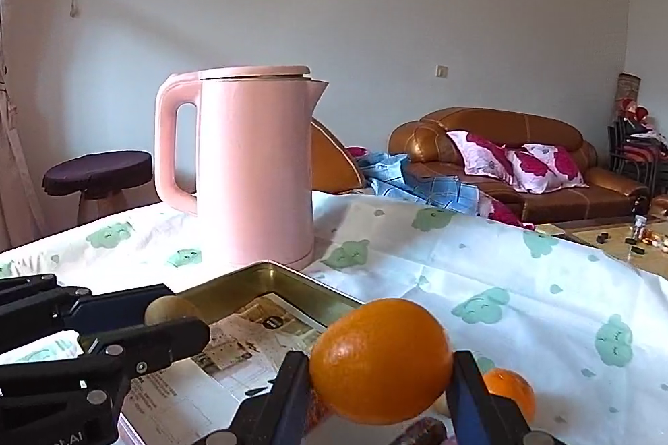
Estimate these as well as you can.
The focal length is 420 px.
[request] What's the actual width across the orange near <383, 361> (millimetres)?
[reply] I'd put it at 38mm.
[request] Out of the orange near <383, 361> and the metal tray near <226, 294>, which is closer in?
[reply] The closer one is the orange.
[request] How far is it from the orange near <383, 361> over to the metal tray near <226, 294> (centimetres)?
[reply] Straight line: 29.0cm.
